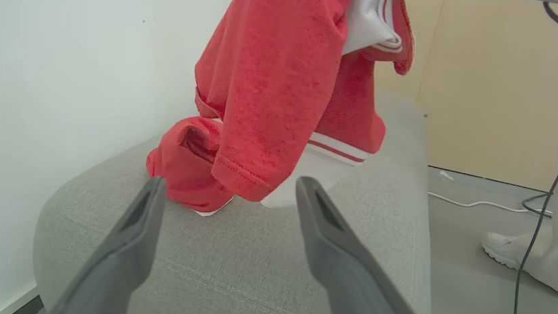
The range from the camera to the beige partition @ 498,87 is 4.6 feet.
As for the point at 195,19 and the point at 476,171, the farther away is the point at 476,171.
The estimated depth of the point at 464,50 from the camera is 4.6 feet.
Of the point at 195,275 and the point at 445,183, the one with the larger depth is the point at 445,183.
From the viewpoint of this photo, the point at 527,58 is 4.4 feet away.
